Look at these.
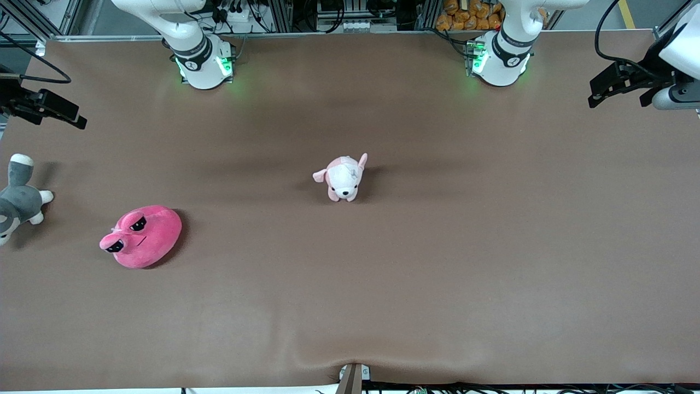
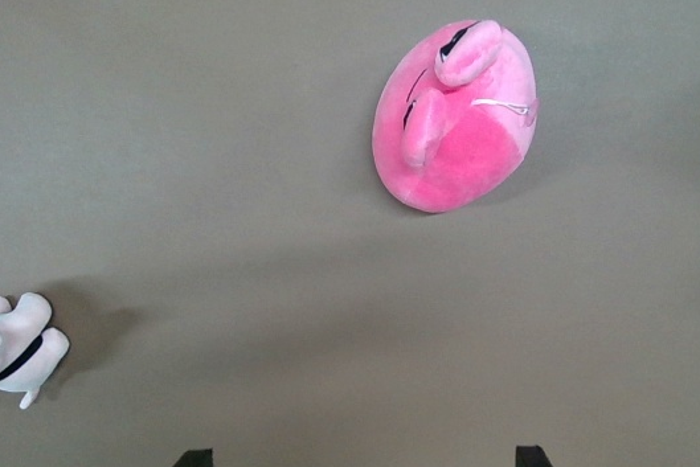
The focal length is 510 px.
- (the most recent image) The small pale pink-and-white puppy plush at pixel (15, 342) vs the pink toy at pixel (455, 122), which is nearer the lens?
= pink toy
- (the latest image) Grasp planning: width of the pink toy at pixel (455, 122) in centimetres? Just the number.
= 17.9
